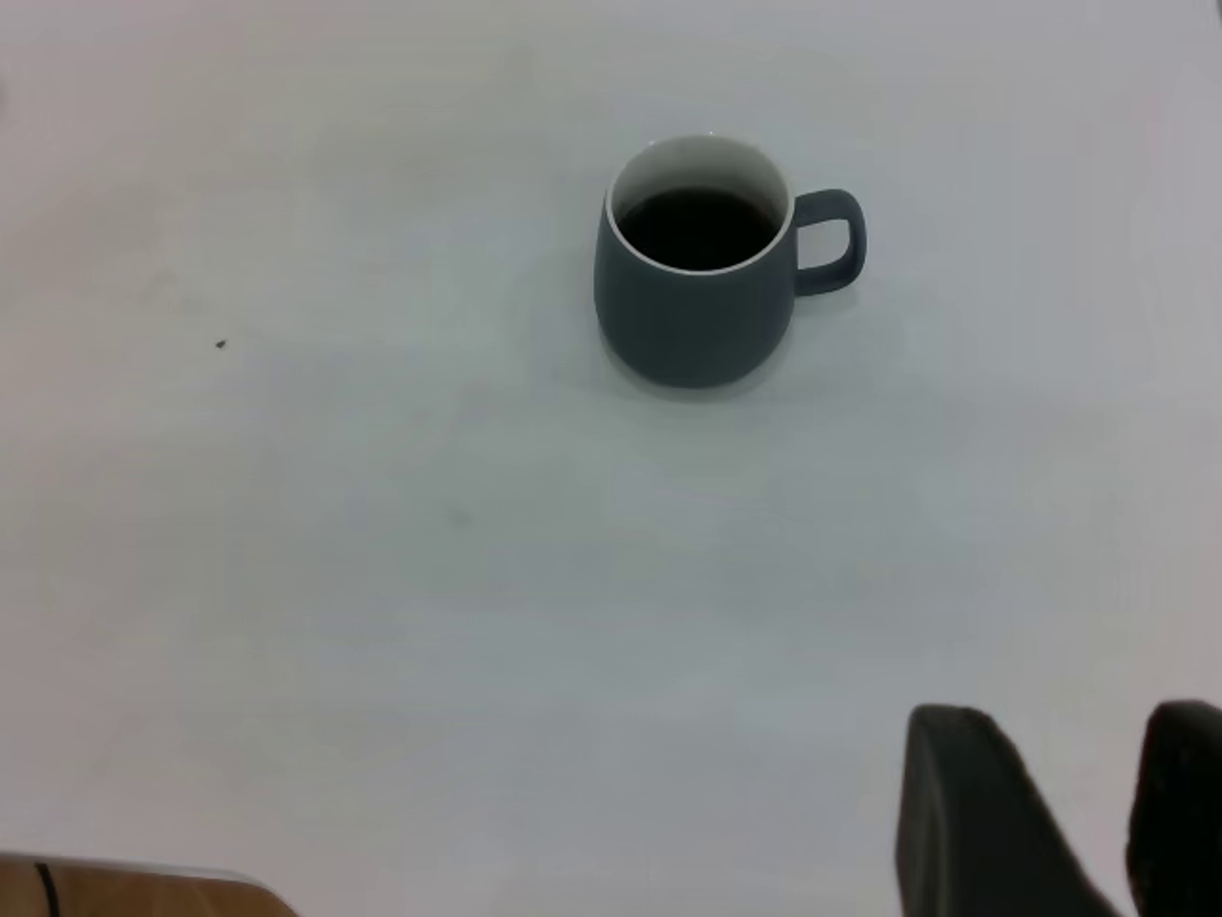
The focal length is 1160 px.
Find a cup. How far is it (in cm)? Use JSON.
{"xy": [697, 201], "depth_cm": 55.7}
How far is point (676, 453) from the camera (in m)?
0.550
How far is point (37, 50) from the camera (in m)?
0.679
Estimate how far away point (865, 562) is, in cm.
52.2
